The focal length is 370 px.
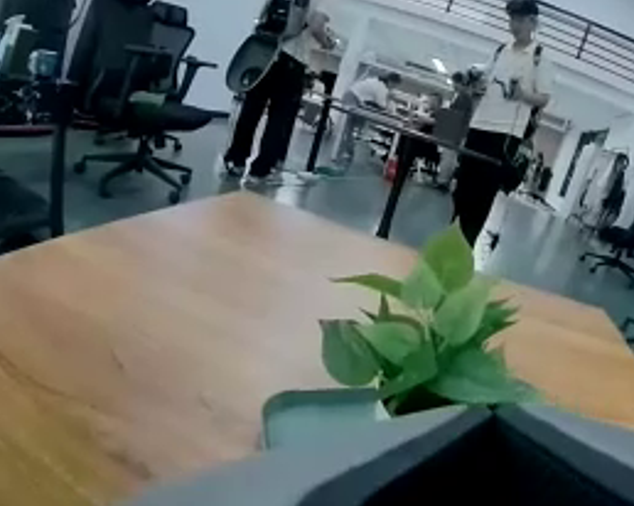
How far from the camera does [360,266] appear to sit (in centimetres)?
75.6

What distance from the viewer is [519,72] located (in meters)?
1.746

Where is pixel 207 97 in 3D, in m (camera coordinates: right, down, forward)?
(-1.515, -1.960, 4.983)

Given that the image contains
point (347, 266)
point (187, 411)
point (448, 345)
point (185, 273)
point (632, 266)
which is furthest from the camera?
point (632, 266)

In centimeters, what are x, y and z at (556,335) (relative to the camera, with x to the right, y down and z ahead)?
(44.5, 17.2, 60.6)

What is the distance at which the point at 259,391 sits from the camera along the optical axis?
414mm

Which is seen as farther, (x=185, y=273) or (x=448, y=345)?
(x=185, y=273)

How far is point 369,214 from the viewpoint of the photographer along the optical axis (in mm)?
2922

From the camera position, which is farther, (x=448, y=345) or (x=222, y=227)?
(x=222, y=227)

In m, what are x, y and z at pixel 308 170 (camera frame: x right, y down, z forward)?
(-0.100, -0.770, 3.642)

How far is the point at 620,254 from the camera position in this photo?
2.860 metres

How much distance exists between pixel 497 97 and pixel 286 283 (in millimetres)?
1862

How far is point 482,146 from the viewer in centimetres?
197.5

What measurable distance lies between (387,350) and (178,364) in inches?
10.48

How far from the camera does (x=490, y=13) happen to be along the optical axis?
5.096 meters

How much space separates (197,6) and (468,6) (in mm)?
4245

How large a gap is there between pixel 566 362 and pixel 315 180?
314.4 cm

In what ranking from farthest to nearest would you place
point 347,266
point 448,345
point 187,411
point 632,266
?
point 632,266
point 347,266
point 187,411
point 448,345

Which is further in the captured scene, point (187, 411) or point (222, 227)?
point (222, 227)

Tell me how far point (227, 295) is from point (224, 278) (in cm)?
5.1

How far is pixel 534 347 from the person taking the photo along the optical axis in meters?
0.560

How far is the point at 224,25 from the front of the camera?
183.72 inches

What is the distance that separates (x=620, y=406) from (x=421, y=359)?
17.27 inches
